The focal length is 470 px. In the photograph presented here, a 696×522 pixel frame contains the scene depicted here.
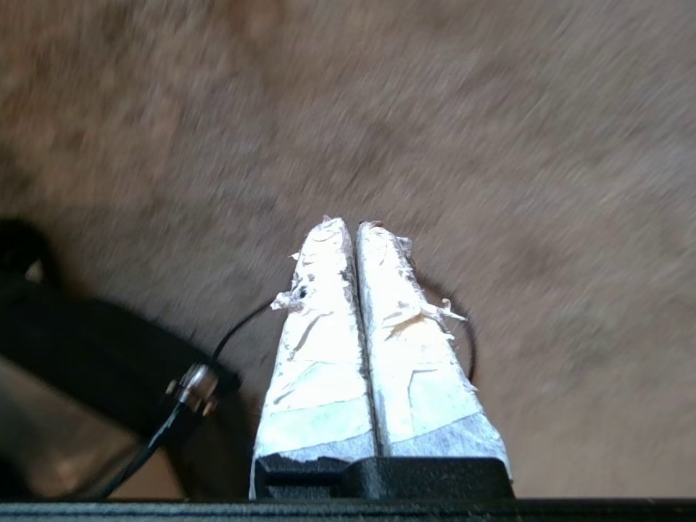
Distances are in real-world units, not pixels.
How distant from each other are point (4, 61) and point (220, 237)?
266 millimetres

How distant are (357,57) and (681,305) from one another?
0.463m

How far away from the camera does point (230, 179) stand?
1.554 ft

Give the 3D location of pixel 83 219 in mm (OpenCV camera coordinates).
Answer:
(-287, -45, 481)

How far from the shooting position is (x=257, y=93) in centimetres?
44.7

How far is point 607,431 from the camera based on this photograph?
2.075 feet

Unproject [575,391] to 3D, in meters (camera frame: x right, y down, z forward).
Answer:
(0.280, 0.162, 0.598)

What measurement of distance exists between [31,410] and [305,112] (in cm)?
33.8

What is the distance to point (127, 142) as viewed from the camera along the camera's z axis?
456 mm

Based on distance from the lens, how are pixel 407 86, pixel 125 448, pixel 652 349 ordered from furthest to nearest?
pixel 652 349 > pixel 407 86 > pixel 125 448

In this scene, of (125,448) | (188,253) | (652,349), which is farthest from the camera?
(652,349)

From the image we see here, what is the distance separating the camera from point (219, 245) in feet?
1.633

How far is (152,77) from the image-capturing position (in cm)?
43.7

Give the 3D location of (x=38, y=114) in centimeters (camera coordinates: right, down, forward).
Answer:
(-31.1, -14.7, 44.3)

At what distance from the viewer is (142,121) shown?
0.451 metres

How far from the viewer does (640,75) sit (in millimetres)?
462

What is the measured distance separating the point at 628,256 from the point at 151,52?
1.761ft

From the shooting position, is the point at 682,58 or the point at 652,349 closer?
the point at 682,58

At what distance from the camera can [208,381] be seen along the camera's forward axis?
1.103ft

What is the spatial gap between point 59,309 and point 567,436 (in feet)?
2.020

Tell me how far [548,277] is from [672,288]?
0.486 feet

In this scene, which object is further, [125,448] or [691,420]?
[691,420]

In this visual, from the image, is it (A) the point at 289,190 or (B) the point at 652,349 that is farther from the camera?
(B) the point at 652,349
